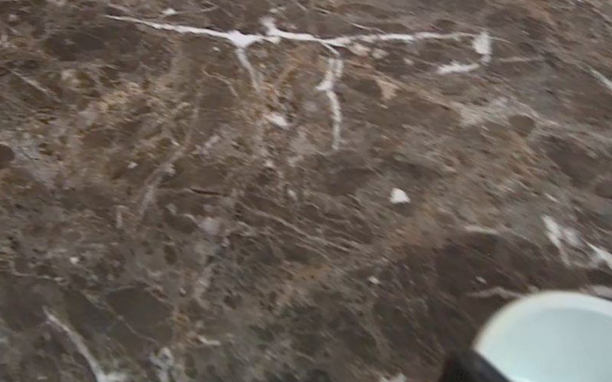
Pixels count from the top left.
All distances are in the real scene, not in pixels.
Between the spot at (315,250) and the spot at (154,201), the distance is 9.3cm.
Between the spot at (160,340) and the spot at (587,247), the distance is 23.9cm.
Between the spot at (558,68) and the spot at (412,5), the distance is 10.4cm.
